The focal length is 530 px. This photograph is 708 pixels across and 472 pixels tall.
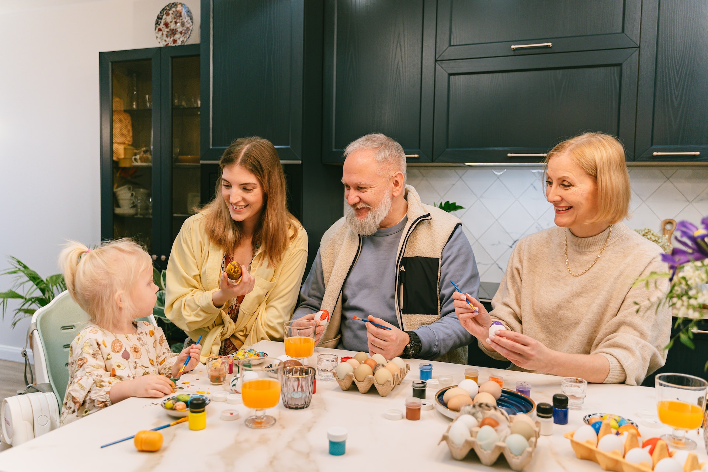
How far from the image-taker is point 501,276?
3174 mm

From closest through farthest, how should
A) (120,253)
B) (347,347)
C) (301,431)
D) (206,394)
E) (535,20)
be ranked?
(301,431) < (206,394) < (120,253) < (347,347) < (535,20)

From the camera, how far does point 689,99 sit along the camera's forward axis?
2516 millimetres

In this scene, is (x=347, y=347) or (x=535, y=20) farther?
(x=535, y=20)

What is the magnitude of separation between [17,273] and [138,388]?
384cm

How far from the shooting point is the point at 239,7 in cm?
293

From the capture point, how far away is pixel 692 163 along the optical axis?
102 inches

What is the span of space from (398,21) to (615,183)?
1745mm

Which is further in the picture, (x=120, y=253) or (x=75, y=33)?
(x=75, y=33)

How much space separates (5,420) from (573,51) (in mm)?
2771

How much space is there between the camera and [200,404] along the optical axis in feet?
3.80

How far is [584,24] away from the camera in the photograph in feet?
8.63

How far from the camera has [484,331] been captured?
5.45ft

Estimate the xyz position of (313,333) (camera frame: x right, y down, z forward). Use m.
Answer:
(-0.12, 0.29, 1.55)

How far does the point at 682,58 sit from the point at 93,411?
2.82 meters

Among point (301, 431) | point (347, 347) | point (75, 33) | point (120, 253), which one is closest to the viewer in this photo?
point (301, 431)

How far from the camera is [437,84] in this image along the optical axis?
2.90 metres

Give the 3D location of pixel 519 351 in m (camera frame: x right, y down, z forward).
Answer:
(0.44, 0.31, 1.41)

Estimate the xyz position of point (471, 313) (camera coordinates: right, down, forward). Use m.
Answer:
(0.36, 0.24, 1.62)

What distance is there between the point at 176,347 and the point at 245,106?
1455mm

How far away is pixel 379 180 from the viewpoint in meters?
2.12

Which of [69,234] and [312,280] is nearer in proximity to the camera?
[312,280]

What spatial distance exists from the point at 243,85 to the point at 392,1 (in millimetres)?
946
